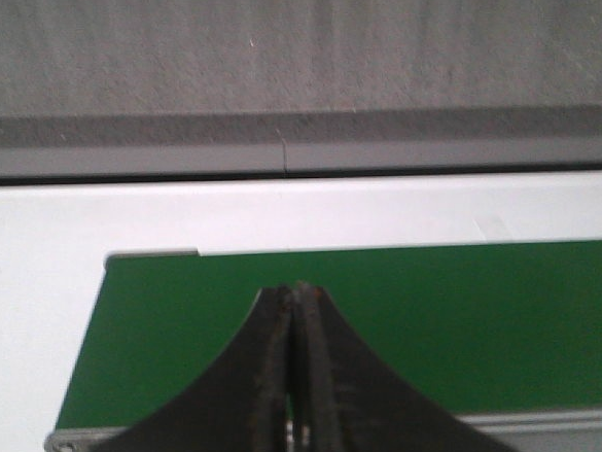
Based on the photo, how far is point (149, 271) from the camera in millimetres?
419

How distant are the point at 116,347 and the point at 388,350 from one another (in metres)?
0.193

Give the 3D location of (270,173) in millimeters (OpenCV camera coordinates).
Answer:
(-38, -65, 628)

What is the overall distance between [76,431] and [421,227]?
0.387 metres

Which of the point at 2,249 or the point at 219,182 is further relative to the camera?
the point at 219,182

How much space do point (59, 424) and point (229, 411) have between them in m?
0.307

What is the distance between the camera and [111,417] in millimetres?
325

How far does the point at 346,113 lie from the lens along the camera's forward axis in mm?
565

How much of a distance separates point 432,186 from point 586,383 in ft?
1.024

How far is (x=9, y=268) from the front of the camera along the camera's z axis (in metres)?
0.513

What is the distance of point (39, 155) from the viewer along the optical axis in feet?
1.934

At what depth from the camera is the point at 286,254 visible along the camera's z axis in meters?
0.435

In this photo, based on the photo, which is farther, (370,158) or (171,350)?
(370,158)

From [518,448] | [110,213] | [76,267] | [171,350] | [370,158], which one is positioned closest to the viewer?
[171,350]

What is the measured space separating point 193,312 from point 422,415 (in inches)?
13.46

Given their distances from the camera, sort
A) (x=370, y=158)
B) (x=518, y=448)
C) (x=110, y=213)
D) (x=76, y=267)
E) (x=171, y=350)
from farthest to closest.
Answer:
(x=370, y=158), (x=110, y=213), (x=76, y=267), (x=518, y=448), (x=171, y=350)

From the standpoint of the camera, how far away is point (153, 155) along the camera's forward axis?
59.7 cm

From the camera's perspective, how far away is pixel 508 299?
399 millimetres

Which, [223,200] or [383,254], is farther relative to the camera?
[223,200]

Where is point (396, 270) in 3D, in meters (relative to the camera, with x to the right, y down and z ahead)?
(0.079, 0.036, 0.421)

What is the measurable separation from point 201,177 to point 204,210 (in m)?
0.060

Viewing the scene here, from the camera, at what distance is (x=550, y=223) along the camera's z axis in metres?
0.567

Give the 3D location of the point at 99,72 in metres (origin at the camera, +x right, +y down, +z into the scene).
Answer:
(-0.216, -0.164, 0.537)
